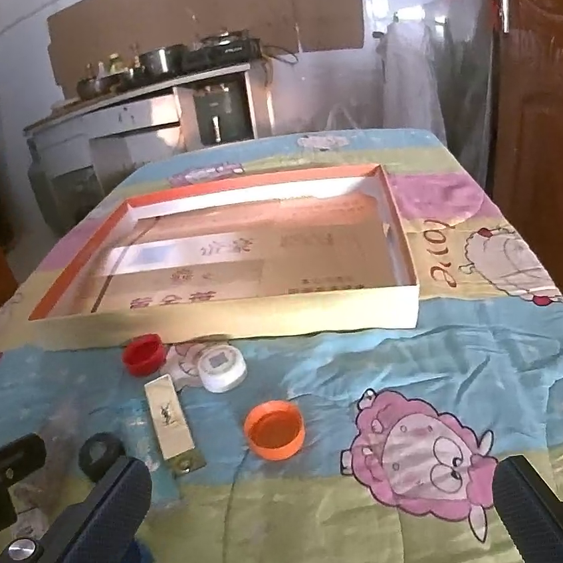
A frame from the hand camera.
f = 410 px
Q1. With the red cap @ (145, 354) as the goal, is the required motion of the orange cap @ (274, 432) to the left or to the right in the image?
A1. Left.

Q2. Does the width of the white cap @ (223, 369) fall short of 4 cm? Return a boolean.
A2. True

Q3. Please say whether the orange cap @ (274, 432) is too wide for gripper fingers that open to 4.7 cm. Return a boolean.
A3. False

Q4. i want the white cap @ (223, 369) where the red cap @ (145, 354) is. how far left/right, up/down and forward/back in camera terms? Measure in centimeters.
A4. Left 6.3 cm, then up 0.7 cm, then forward 2.5 cm.

